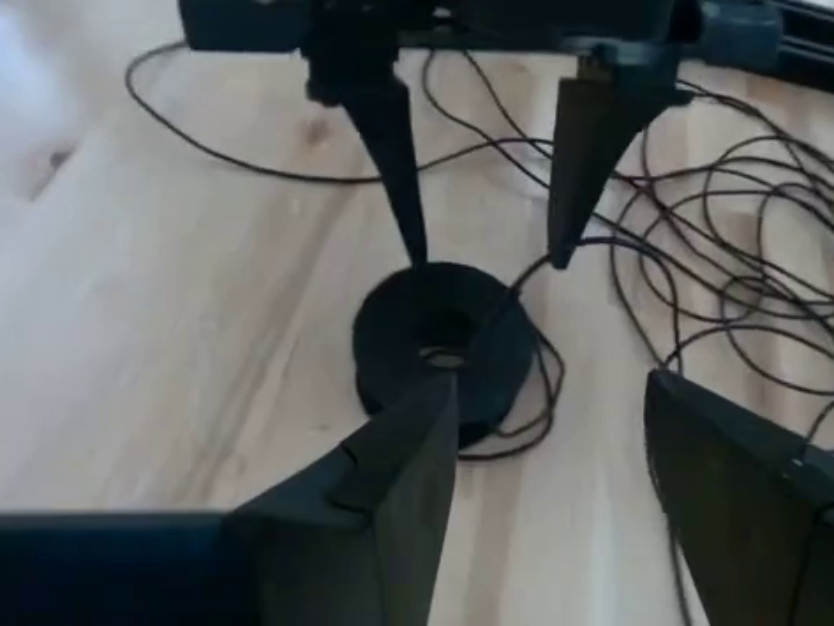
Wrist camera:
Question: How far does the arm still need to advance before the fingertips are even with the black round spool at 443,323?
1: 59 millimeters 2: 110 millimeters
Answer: 2

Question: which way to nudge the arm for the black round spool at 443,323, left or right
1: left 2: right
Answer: 1

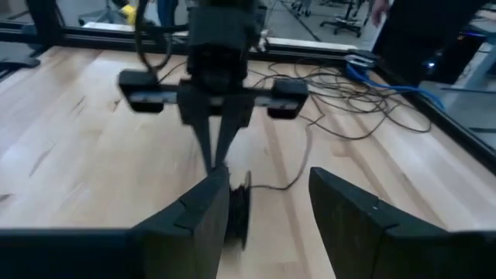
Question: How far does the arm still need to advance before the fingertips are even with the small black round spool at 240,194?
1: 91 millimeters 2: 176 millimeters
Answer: 1

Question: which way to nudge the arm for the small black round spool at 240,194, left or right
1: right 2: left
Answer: 2

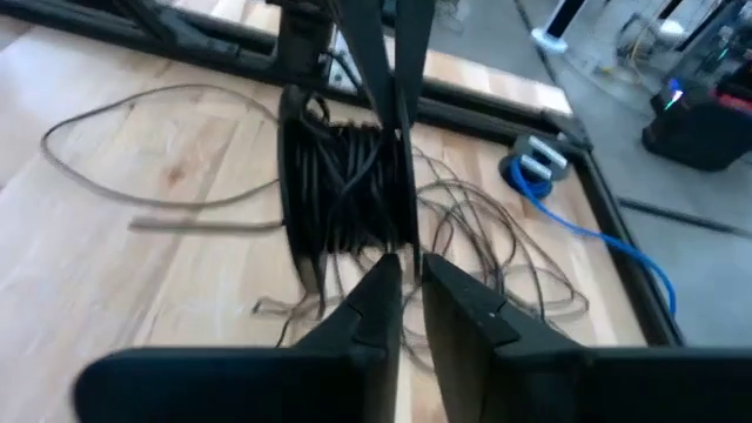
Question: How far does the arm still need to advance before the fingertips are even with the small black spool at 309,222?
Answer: 13 millimeters

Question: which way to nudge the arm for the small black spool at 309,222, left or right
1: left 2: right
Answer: 1

